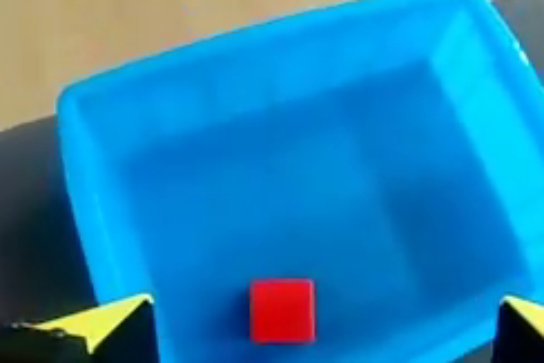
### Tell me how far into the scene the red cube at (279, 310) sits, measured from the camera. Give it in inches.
I'd estimate 7.9 inches.

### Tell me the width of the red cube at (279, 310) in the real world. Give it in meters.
0.030 meters or so.

